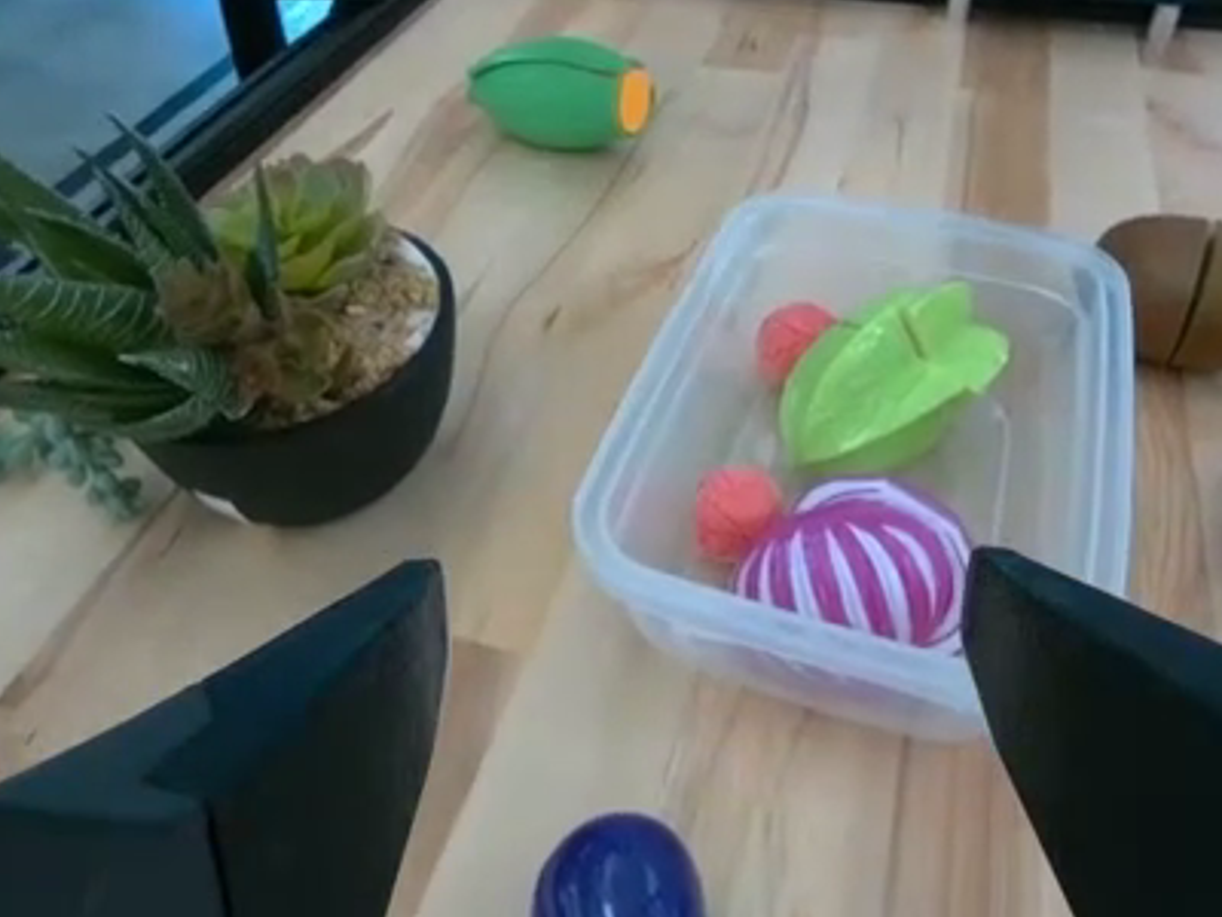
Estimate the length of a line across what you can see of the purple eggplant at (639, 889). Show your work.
Real size ≈ 3.3 cm
Opposite edges: (536, 889), (701, 889)
Size in the image = 701 - 536 = 165 px
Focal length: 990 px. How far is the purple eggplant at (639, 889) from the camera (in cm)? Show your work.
Distance = focal length · real size / size in the image = 990 · 3.3 / 165 = 19.8 cm
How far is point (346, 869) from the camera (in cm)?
7.8
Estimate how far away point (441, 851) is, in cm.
23.0
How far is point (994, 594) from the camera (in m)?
0.10
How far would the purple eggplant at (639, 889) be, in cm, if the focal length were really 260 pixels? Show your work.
Distance = focal length · real size / size in the image = 260 · 3.3 / 165 = 5.2 cm
